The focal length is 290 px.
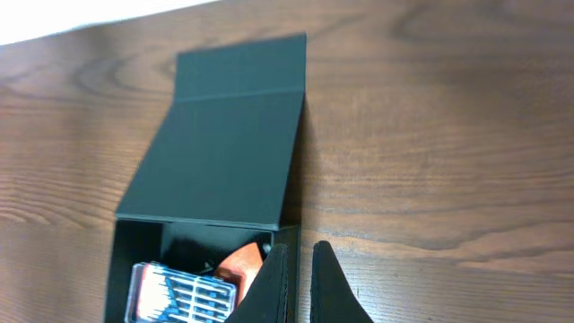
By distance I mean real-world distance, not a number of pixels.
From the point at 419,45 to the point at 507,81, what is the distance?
0.310 feet

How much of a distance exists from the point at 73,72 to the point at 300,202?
1.542 ft

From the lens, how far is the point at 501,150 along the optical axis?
284mm

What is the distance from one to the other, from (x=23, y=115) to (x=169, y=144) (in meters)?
0.384

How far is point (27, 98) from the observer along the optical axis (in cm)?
54.1

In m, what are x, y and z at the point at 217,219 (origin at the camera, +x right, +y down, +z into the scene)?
(-0.065, 0.058, 0.285)

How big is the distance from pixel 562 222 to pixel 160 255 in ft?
1.460

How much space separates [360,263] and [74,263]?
17.04 inches

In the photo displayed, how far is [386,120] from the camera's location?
325 mm

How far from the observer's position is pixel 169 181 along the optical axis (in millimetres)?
331

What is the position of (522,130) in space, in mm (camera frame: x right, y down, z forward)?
(232, -29, 281)

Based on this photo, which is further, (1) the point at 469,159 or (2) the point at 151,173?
(2) the point at 151,173

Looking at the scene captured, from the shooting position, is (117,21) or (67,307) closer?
(67,307)

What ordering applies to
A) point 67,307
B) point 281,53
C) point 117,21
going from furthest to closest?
1. point 117,21
2. point 67,307
3. point 281,53

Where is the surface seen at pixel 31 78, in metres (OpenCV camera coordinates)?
(-0.477, -0.155, 0.544)

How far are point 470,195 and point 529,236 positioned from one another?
5.9cm

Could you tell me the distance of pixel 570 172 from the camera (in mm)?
264

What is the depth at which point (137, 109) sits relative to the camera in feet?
1.467

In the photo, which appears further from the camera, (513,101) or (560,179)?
(513,101)

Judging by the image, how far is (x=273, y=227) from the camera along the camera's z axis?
0.265m

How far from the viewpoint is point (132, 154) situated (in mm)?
439

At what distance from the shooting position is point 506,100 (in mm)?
289

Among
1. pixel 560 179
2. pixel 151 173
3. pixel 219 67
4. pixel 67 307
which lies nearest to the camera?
pixel 560 179
